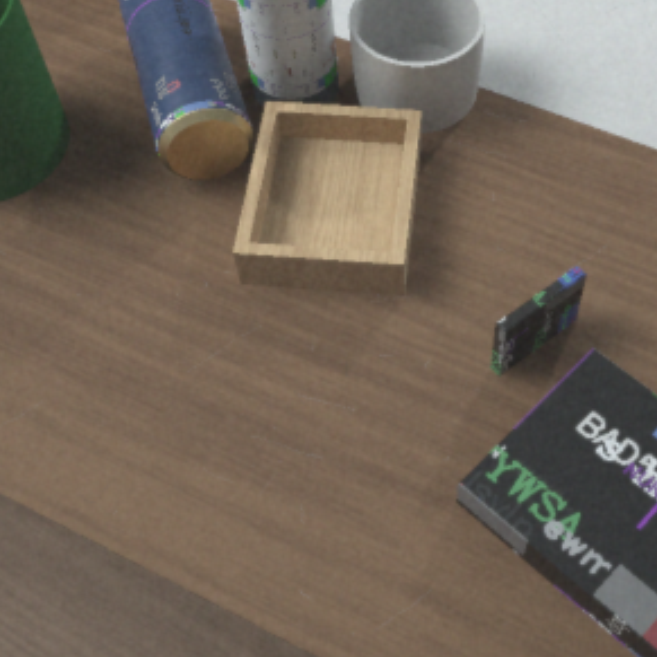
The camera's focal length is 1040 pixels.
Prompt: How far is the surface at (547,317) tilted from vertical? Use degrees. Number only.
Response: 1

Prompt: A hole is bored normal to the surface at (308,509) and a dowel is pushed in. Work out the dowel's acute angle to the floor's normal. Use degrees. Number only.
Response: 0

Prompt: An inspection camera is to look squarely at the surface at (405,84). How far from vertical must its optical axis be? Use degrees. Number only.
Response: 89

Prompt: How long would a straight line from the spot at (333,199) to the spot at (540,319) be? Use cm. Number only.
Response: 14.4

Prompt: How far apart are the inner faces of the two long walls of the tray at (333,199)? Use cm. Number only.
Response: 7.4

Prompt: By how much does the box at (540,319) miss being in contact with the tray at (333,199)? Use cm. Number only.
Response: 6.3

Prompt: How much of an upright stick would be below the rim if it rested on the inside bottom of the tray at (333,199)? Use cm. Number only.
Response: 2.0

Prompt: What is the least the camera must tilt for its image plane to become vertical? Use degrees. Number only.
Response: 57

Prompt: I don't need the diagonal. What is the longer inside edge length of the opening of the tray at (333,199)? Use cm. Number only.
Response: 9.3

